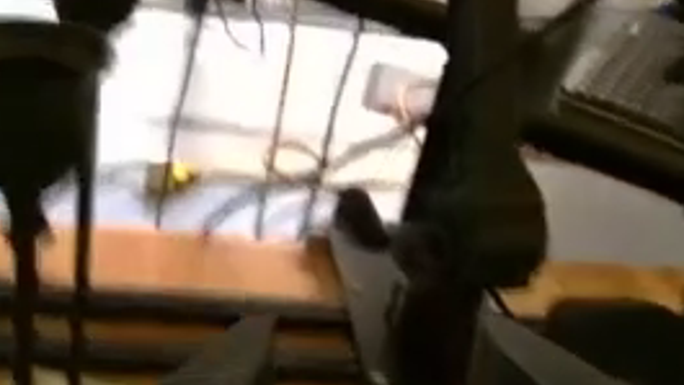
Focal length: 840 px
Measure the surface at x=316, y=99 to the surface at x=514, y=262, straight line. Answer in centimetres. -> Just about 227.8 centimetres.
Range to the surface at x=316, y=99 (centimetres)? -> I'd estimate 280.8 centimetres.
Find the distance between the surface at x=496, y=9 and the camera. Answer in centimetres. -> 55.3 centimetres.
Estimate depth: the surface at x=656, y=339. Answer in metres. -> That's 0.348 metres.
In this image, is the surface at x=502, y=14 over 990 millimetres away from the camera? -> No.
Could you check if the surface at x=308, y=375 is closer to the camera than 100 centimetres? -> Yes.
